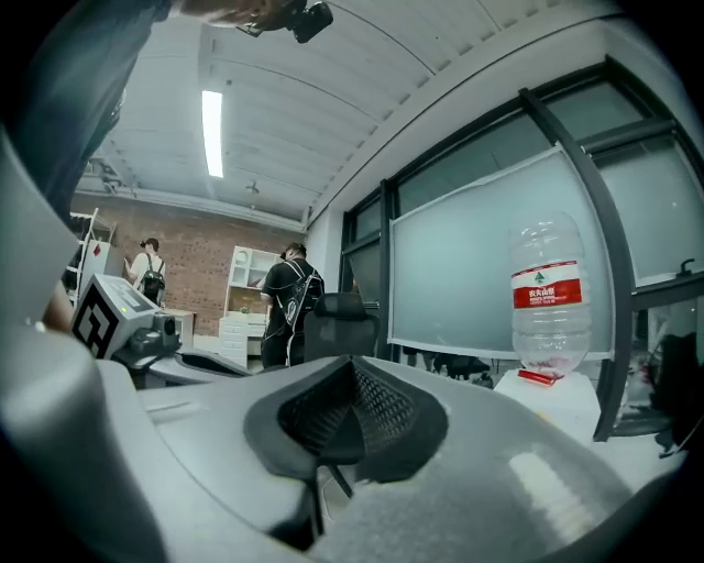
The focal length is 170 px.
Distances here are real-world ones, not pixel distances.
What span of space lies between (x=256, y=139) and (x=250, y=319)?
2340 mm

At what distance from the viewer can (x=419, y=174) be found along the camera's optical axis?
1497mm

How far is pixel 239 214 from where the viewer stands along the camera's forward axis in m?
2.387

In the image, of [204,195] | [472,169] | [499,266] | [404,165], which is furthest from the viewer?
[204,195]

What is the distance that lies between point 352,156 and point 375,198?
0.599 metres

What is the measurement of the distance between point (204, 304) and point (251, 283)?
0.889m

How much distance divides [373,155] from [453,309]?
5.362 ft

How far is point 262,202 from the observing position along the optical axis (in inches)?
102.87

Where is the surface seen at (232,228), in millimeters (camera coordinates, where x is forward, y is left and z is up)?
(2501, 2082, 870)

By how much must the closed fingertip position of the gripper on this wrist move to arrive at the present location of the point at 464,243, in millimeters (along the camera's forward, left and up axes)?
(921, -801, 293)

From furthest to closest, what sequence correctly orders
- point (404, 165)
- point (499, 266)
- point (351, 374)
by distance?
point (404, 165), point (499, 266), point (351, 374)

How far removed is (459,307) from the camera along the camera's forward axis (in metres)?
1.015

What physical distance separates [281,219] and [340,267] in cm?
138.4

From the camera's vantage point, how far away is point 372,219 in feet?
6.909

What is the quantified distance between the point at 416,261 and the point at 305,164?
1828mm

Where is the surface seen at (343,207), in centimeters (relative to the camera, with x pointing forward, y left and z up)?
(239.3, 11.7, 106.1)

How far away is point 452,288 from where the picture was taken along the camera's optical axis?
3.532 feet

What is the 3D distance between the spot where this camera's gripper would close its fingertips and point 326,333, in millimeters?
1012

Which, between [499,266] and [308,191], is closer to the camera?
[499,266]

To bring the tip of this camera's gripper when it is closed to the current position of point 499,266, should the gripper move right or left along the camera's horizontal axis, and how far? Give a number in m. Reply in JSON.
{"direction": "right", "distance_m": 0.906}

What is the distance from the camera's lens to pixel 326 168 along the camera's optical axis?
195.8 centimetres

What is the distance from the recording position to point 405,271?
146.8 centimetres

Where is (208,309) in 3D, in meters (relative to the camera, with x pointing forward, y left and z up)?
(2.170, 2.293, -0.511)

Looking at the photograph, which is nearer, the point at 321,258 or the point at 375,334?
the point at 375,334

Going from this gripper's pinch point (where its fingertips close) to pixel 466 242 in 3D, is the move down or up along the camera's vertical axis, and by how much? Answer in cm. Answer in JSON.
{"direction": "up", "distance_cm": 29.9}

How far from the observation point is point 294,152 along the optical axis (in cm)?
166.8

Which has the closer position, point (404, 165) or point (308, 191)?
point (404, 165)
